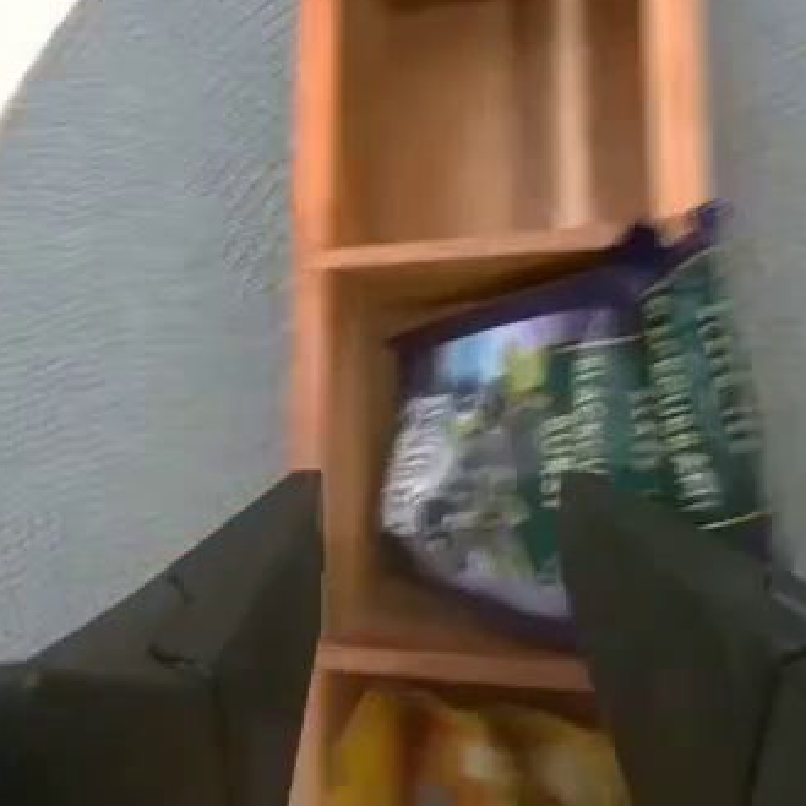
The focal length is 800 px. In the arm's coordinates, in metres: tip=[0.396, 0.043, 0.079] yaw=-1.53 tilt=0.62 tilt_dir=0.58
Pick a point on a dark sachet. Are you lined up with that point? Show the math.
Dark sachet: pixel (564, 447)
Where the gripper would land if lowered vertically: (505, 504)
Error right in the image ≈ 0.012 m
Error up in the image ≈ 0.010 m
Image right, in the arm's axes = (cos(yaw), sin(yaw)) = (cos(-1.53), sin(-1.53)) = (0.041, -0.999)
Image up, in the arm's axes = (-sin(yaw), cos(yaw)) = (0.999, 0.041)
Move = error right × image right + error up × image up = 0.012 × (0.041, -0.999) + 0.010 × (0.999, 0.041) = (0.010, -0.012) m
Goal = tip + move = (0.396, 0.043) + (0.010, -0.012) = (0.406, 0.031) m
Length of the move = √(0.010² + (-0.012)²) = 0.016 m
Lined up (within 0.02 m)? 0.016 < 0.02, so yes
